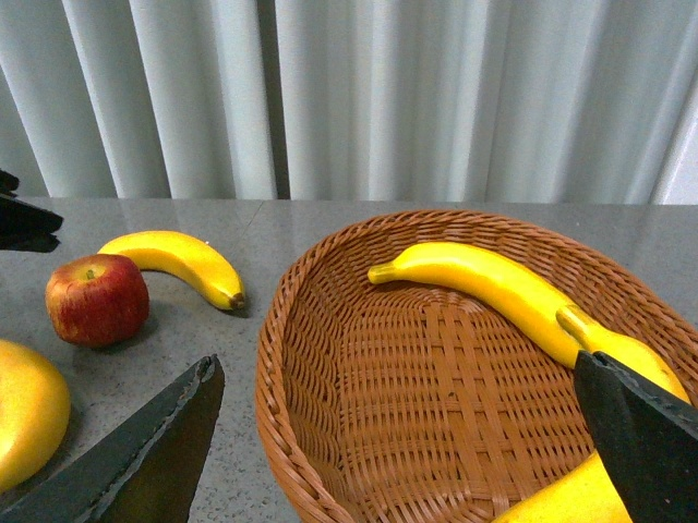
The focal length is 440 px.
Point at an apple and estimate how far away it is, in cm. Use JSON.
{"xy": [98, 300], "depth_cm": 31.7}
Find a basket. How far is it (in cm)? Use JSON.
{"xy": [410, 408], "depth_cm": 28.0}
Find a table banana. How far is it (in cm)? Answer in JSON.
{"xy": [519, 296], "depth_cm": 33.1}
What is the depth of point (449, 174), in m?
0.64
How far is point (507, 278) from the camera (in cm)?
34.5
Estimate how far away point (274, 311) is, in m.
0.29
